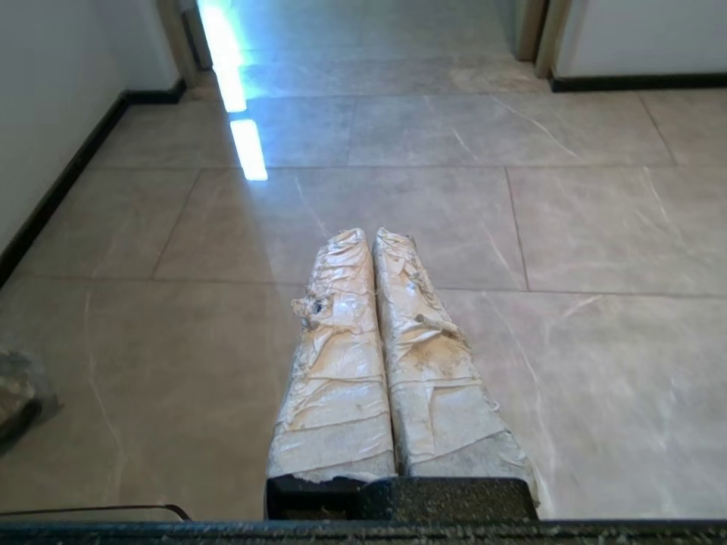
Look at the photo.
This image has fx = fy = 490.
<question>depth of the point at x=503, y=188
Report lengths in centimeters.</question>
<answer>Looks like 121.4 centimeters.</answer>
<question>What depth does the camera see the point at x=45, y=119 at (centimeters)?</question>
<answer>The point at x=45, y=119 sits about 120.7 centimeters away.</answer>
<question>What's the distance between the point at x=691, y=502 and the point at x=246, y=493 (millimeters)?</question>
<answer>I'd say 661 millimeters.</answer>
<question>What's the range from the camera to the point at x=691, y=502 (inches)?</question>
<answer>Around 29.1 inches.</answer>
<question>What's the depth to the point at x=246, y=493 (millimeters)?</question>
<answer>The camera is 757 millimeters from the point at x=246, y=493.</answer>
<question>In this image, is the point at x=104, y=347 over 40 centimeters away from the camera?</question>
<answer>yes</answer>
